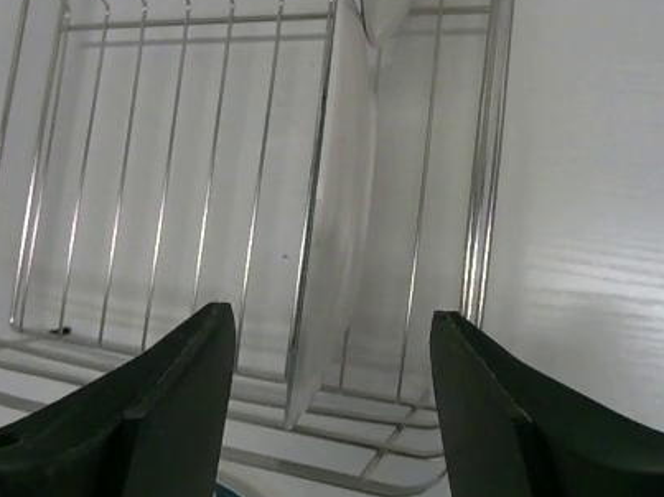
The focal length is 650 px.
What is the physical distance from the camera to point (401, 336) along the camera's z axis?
1.093 feet

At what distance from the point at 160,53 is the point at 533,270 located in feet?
0.871

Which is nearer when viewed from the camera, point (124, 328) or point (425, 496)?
point (425, 496)

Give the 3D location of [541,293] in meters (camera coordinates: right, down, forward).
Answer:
(0.100, 0.022, 0.311)

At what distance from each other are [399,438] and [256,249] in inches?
5.11

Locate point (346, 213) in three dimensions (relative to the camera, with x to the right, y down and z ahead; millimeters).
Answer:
(5, -12, 228)

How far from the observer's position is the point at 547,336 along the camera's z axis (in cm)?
30.7

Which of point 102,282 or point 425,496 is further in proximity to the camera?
point 102,282

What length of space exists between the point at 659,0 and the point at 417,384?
0.220 meters

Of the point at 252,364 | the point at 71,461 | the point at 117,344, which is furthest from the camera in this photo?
the point at 117,344

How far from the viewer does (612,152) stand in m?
0.305

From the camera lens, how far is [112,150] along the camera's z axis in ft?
1.367

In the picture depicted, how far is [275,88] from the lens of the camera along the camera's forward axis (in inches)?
14.83

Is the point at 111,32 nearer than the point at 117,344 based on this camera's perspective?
No

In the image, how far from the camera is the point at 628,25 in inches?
12.12

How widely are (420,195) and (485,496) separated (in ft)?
0.823

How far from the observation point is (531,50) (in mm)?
324

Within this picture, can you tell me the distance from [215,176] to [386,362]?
0.150 m

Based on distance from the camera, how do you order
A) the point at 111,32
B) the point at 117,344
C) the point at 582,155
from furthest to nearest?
1. the point at 111,32
2. the point at 117,344
3. the point at 582,155

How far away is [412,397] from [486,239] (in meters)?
0.088

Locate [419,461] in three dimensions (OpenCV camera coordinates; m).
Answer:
(0.043, 0.106, 0.324)

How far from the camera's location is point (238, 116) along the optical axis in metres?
0.384

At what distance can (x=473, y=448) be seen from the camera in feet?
0.345
